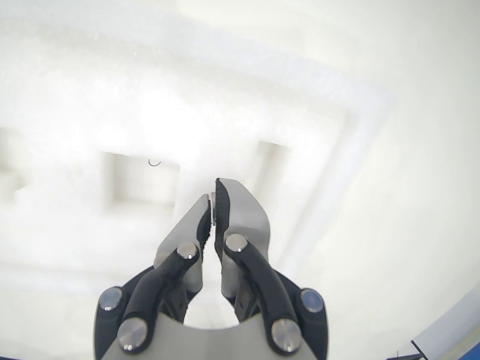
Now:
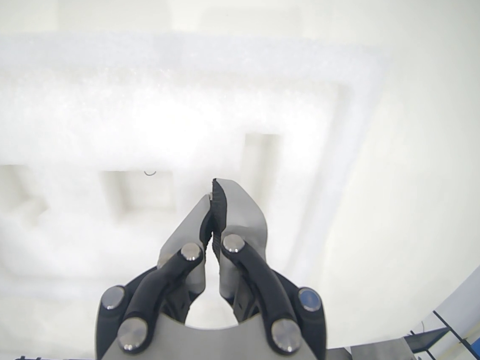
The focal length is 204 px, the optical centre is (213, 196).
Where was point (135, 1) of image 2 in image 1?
out of view
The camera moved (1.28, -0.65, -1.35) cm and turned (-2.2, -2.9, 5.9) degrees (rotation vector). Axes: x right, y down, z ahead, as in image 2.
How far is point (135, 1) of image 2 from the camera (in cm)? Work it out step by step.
Same point in image 1: out of view, so can't triangulate
Depth by eye ≈ 11.3 cm
